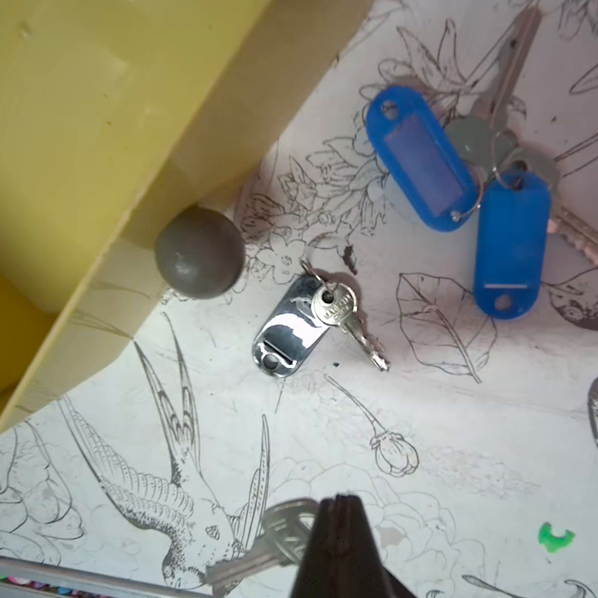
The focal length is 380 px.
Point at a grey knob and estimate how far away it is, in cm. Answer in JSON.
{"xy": [199, 252], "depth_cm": 11.8}
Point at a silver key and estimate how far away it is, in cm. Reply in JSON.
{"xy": [278, 547], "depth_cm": 19.7}
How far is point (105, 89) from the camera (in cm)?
14.8
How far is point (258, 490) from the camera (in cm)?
18.9
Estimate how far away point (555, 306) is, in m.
0.138
